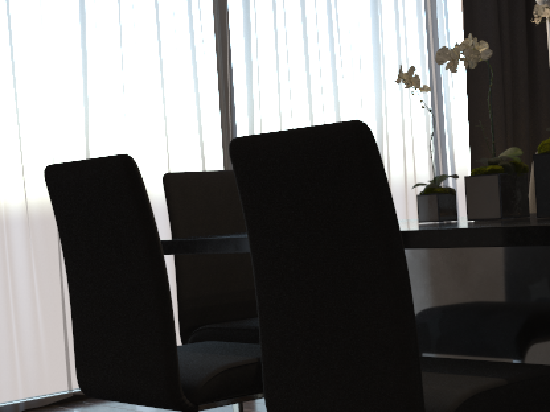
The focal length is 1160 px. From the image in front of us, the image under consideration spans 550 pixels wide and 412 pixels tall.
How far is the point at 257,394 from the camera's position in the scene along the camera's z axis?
8.63 feet

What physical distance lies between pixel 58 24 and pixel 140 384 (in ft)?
10.4

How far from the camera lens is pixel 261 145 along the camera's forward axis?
2118mm

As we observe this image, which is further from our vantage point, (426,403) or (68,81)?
(68,81)

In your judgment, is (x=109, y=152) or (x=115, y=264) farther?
(x=109, y=152)

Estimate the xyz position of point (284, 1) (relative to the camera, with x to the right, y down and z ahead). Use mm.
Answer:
(55, -1142, 6517)

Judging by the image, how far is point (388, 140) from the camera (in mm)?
7034

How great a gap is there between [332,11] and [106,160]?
4403 mm

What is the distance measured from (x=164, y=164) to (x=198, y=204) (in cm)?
201

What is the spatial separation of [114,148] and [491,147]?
8.80ft

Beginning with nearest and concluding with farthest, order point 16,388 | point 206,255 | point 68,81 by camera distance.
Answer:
point 206,255, point 16,388, point 68,81

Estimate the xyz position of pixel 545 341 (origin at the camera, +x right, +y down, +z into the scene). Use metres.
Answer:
(0.64, 0.32, 2.78)

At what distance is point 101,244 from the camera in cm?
260

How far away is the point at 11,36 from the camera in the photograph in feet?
16.7

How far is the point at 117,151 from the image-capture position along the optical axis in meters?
5.52

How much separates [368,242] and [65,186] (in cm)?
93

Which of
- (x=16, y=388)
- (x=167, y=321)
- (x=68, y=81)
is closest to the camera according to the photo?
(x=167, y=321)

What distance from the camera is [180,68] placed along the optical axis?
5892mm

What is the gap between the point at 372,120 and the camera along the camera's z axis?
22.8 feet

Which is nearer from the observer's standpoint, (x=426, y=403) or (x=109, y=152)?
(x=426, y=403)

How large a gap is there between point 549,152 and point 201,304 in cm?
137

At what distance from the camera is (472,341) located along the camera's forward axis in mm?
2943

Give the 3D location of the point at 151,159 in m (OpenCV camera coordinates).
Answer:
(-0.61, -0.23, 5.72)
